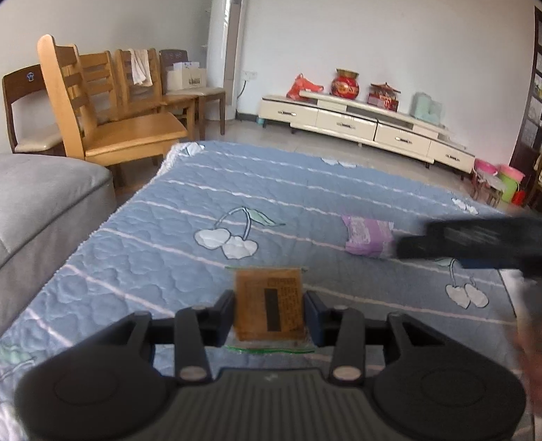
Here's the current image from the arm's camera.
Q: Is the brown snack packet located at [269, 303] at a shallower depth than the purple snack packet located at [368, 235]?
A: yes
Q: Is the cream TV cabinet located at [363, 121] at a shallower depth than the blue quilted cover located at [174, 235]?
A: no
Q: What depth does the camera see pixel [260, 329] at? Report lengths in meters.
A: 0.12
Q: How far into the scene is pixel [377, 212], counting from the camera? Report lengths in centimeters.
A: 32
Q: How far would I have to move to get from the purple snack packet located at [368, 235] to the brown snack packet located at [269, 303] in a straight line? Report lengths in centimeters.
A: 16
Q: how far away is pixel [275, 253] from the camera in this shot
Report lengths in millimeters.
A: 233
